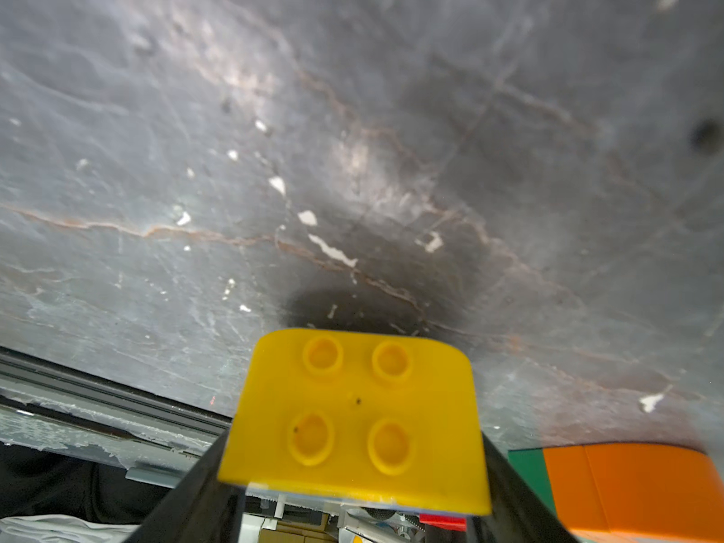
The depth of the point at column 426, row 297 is 3.2 in.
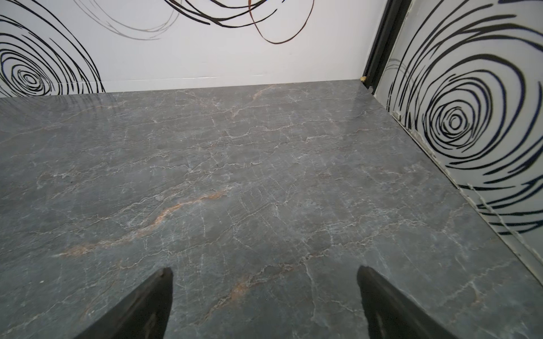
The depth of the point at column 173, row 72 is 16.6 in.
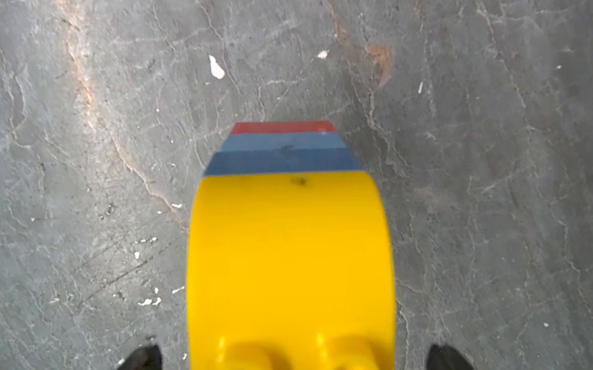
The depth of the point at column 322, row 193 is 2.9 in.
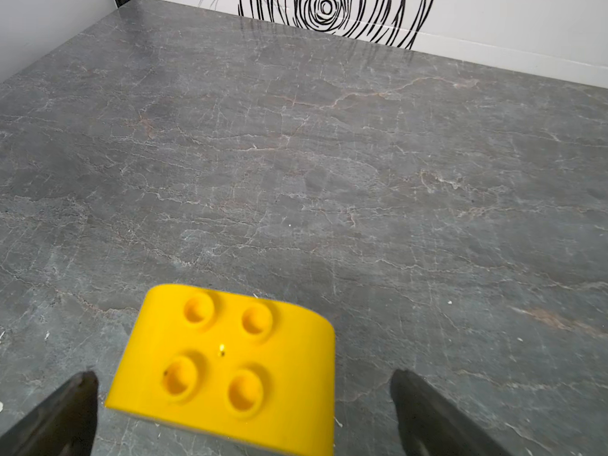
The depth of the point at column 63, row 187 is 11.1 in.
